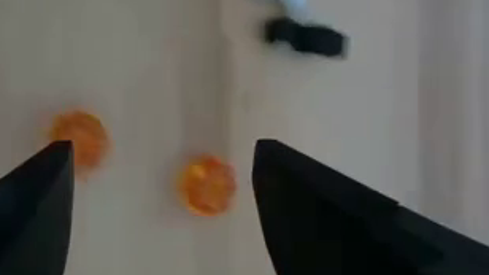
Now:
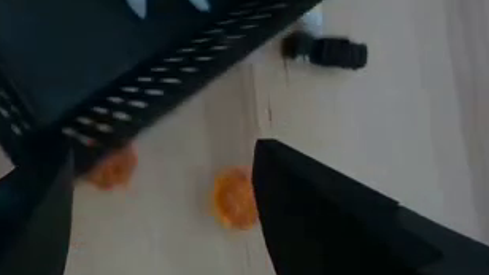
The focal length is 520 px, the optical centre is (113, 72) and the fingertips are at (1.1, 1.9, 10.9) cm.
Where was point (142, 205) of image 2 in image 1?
[108, 190]
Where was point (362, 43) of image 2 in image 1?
[345, 34]
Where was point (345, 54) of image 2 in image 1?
[327, 44]
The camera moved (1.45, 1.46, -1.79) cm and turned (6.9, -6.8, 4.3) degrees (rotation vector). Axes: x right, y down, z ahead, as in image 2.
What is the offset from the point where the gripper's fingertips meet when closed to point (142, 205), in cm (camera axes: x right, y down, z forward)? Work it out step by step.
Same point in image 1: (108, 190)
Lens distortion: small
With the camera's turn undone = (108, 190) rotated by (-6.9, 6.8, -4.3) degrees = (183, 257)
Shift in y = 257 - 205 = 52 px
Pixels from centre = 257 - 72 = 185 px
Depth = (focal length * move down - pixels from centre * move ahead) / shift = (520 * 1.46 - 185 * (-1.79)) / 52 = (759.2 - (-331.15)) / 52 = 1090.35 / 52 = 21.0 cm
Right of the camera = (x - centre x) * depth / focal length = (142 - 113) * 21.0 / 520 = 1.2 cm
Down from the camera = (y - centre y) * depth / focal length = (205 - 72) * 21.0 / 520 = 5.4 cm
Offset = (right, down, depth) - fingertips = (1.2, 5.4, 21.0) - (1.1, 1.9, 10.9) = (0.1, 3.5, 10.1) cm
Between the fingers? no
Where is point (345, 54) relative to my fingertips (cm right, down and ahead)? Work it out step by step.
Same point in image 1: (327, 44)
Lens distortion: small
With the camera's turn undone = (327, 44) rotated by (-6.9, 6.8, -4.3) degrees = (402, 88)
Shift in x = 402 - 345 = 57 px
Pixels from centre = 402 - 113 = 289 px
Depth = (focal length * move right - pixels from centre * move ahead) / shift = (520 * 1.45 - 289 * (-1.79)) / 57 = (754 - (-517.31)) / 57 = 1271.31 / 57 = 22.3 cm
Right of the camera = (x - centre x) * depth / focal length = (345 - 113) * 22.3 / 520 = 9.9 cm
Down from the camera = (y - centre y) * depth / focal length = (54 - 72) * 22.3 / 520 = -0.8 cm
Offset = (right, down, depth) - fingertips = (9.9, -0.8, 22.3) - (1.1, 1.9, 10.9) = (8.8, -2.7, 11.4) cm
Between the fingers? no
